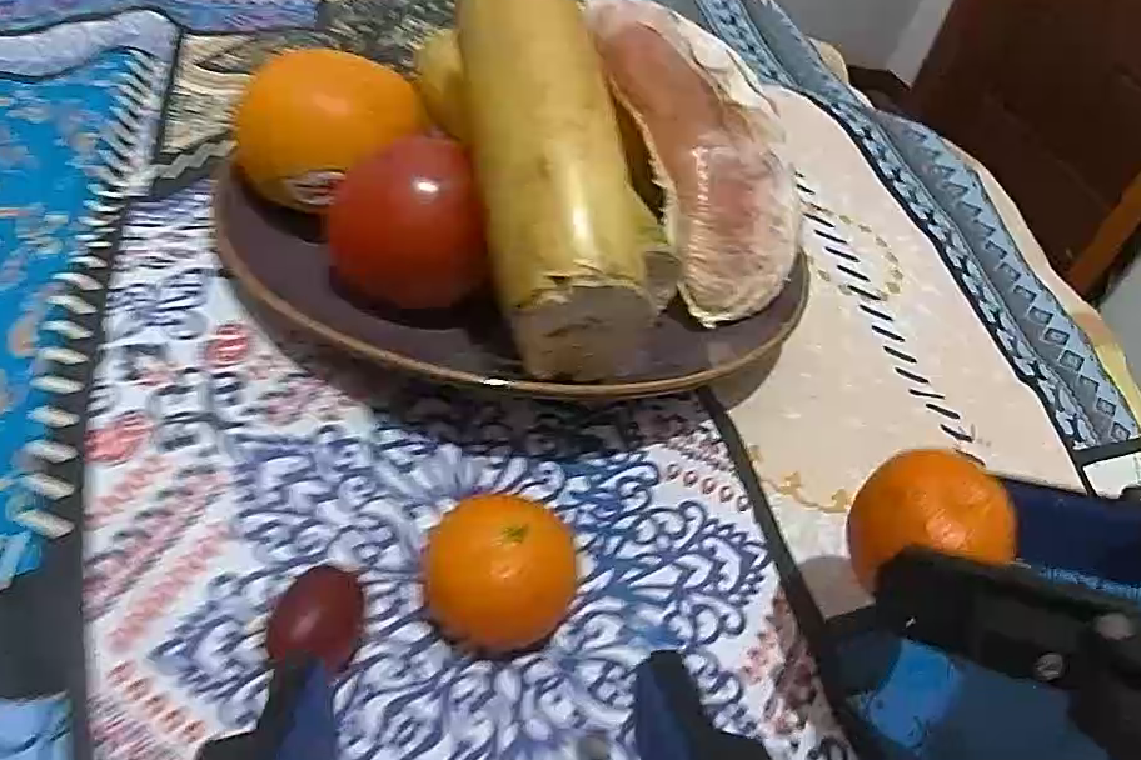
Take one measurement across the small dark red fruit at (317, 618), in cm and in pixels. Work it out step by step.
Actual span ≈ 2.0 cm
Opposite edges: (267, 618), (364, 618)
Span in pixels = 364 - 267 = 97 px
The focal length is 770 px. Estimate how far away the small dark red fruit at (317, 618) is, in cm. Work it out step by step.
Distance from the camera = focal length * actual span / span in pixels = 770 * 2.0 / 97 = 15.9 cm
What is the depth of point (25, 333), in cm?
18.8
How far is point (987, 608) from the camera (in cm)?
10.9
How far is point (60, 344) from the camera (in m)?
0.186
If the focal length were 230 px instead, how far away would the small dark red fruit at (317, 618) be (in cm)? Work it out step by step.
Distance from the camera = focal length * actual span / span in pixels = 230 * 2.0 / 97 = 4.7 cm
